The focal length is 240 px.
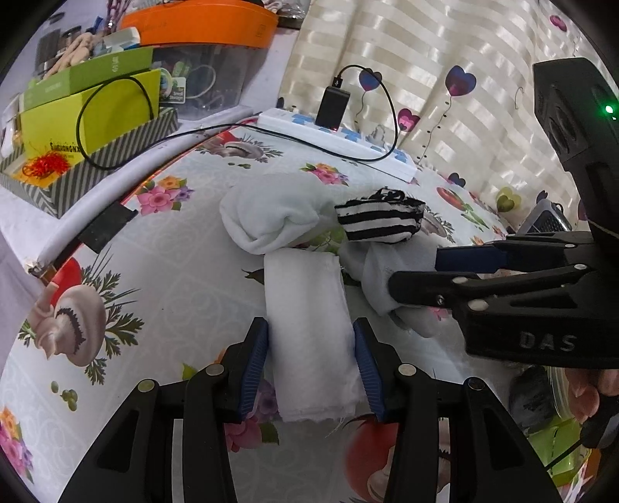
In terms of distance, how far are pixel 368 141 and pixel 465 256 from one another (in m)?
0.280

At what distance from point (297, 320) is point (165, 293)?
0.264 ft

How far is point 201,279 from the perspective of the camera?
0.136 metres

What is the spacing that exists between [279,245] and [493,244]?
0.460 ft

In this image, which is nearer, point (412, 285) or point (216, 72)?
point (412, 285)

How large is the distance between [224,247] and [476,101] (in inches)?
19.04

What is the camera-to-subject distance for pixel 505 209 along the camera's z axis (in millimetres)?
427

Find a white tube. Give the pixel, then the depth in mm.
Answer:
(128,185), 188 mm

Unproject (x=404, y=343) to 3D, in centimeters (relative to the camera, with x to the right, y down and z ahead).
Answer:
(6.4, 5.4, 14.5)

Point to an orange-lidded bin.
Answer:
[201,27]

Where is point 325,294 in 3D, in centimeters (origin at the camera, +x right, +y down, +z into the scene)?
(0.8, 1.6, 12.2)

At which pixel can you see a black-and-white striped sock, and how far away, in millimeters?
(381, 220), 131 millimeters

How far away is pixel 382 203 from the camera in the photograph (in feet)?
0.430

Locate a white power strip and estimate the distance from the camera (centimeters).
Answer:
[332, 135], 31.0 centimeters

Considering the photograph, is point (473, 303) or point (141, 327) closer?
point (473, 303)

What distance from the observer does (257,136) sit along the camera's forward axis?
0.983ft

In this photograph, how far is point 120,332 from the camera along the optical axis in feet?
0.319

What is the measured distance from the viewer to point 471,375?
5.44 inches

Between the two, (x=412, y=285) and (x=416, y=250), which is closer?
(x=412, y=285)

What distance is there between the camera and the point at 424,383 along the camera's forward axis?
0.211 ft

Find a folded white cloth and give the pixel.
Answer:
[309, 329]

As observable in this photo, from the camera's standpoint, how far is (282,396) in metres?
0.096
